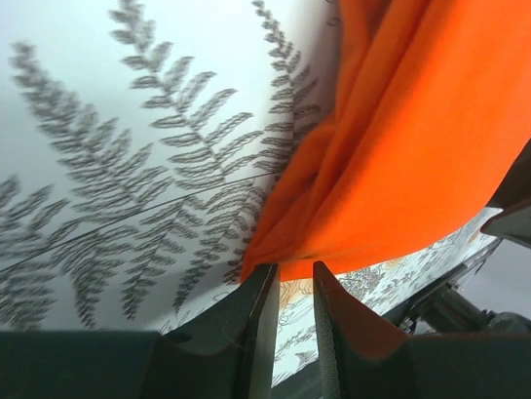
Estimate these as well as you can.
Estimate the left/right move needed to align the gripper with the orange cloth at 456,69. Answer in centimetres. 4 right
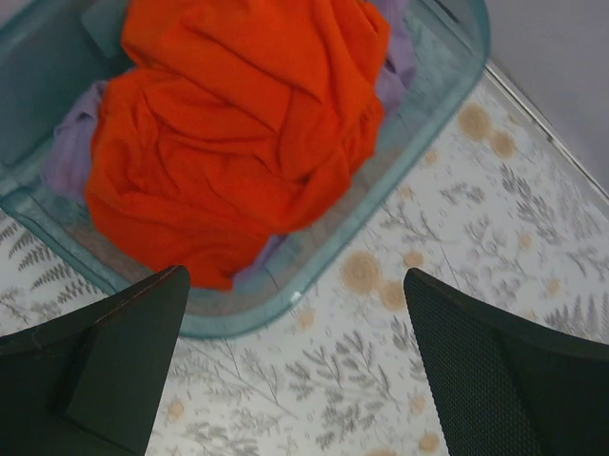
Estimate the left/right move needed to align the gripper with the teal basket at 60,47. Answer in centimetres. 16 left
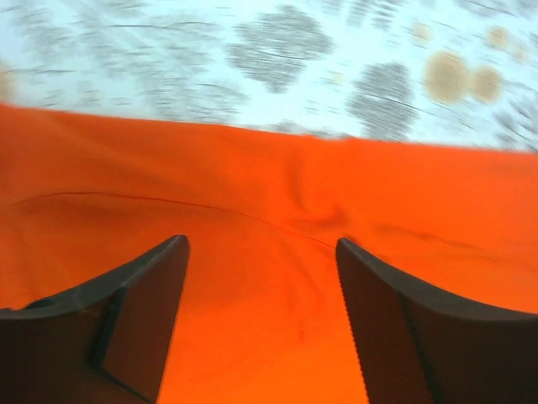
Estimate the left/right move needed to align the gripper with the orange cloth at 96,188. Answer in centimetres. 10 left
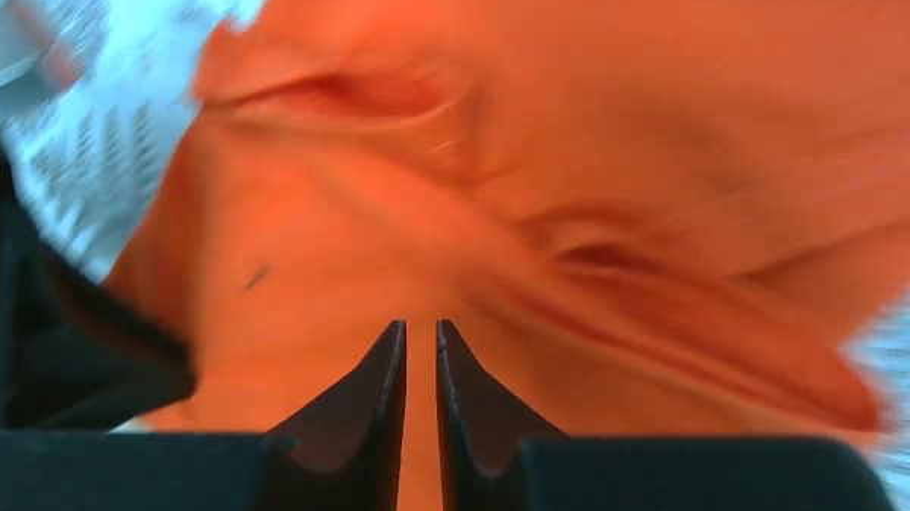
Estimate the left/right move needed to align the gripper with the orange cloth at 587,125. Answer in centimetres. 5 right
